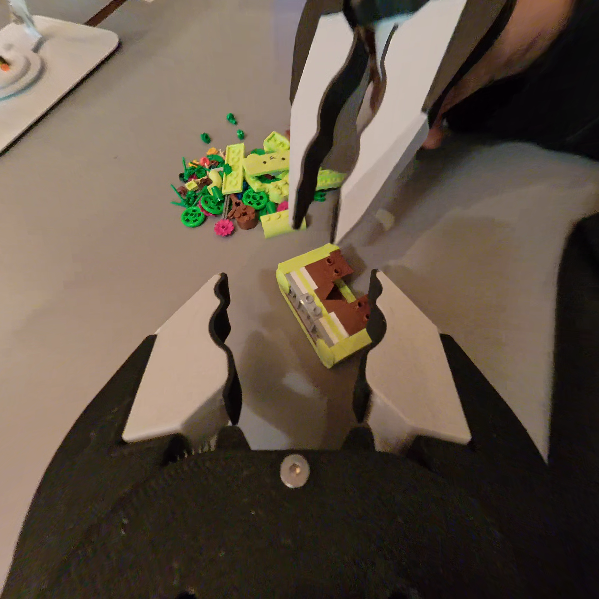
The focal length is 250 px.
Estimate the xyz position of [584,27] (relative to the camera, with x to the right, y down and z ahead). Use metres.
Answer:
(0.155, -0.148, 0.137)

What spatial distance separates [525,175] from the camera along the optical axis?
0.201m

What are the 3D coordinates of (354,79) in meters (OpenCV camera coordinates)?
(0.028, -0.111, 0.127)

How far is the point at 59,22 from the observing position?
0.312 metres

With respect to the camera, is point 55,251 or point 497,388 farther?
point 55,251

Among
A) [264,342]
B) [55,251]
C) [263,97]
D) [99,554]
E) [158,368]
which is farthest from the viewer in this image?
[263,97]

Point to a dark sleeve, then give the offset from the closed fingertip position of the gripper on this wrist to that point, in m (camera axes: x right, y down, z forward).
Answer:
(535, 81), offset (0.157, -0.131, 0.014)

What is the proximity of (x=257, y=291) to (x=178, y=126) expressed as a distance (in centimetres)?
19.3

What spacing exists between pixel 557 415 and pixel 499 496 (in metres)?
0.132

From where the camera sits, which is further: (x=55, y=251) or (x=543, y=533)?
(x=55, y=251)

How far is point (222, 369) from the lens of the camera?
0.076 meters

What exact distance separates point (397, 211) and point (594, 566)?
20.5cm

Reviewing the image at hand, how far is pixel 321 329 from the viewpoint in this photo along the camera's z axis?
133 millimetres

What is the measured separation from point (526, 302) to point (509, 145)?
0.144 metres

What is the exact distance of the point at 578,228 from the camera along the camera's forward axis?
0.174 meters

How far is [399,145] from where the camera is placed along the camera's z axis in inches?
4.30

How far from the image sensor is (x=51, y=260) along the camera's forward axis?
19.4 cm

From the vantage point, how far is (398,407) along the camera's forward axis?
66 mm
